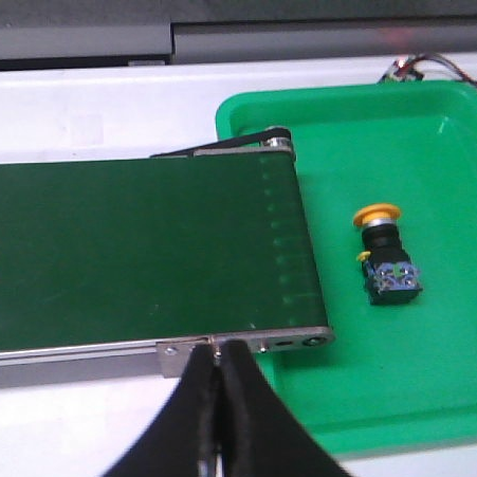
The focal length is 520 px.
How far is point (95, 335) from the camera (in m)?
0.324
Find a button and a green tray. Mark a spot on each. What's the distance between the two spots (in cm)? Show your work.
Button: pixel (383, 255), depth ≈ 40.5 cm
Green tray: pixel (476, 361), depth ≈ 39.1 cm
Gap in the image plane ≈ 10.1 cm
Depth gap = 40.5 - 39.1 = 1.4 cm
Straight-line distance = √(gap in the image plane² + depth gap²) = √(10.1² + 1.4²) = 10.2 cm
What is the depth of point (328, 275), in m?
0.430
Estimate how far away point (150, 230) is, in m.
0.366
